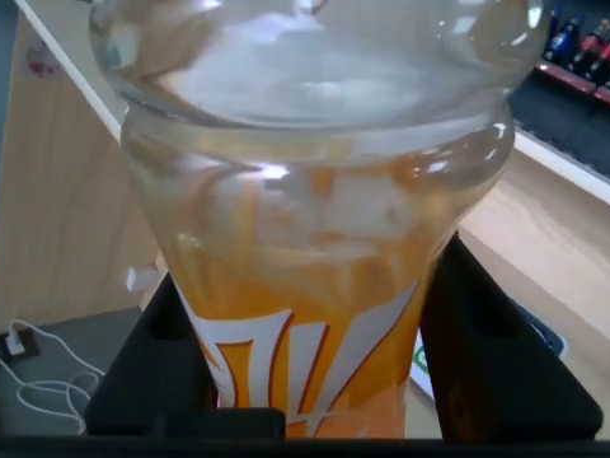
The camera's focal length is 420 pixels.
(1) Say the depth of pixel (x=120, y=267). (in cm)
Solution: 129.9 centimeters
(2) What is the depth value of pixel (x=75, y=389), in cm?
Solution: 119.9 centimeters
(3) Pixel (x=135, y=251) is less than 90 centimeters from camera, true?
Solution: Nope
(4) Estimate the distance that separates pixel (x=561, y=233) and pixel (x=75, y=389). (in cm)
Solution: 128.8 centimeters
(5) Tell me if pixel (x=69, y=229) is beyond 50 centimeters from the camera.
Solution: Yep
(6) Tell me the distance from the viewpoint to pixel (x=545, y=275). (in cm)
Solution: 64.6 centimeters
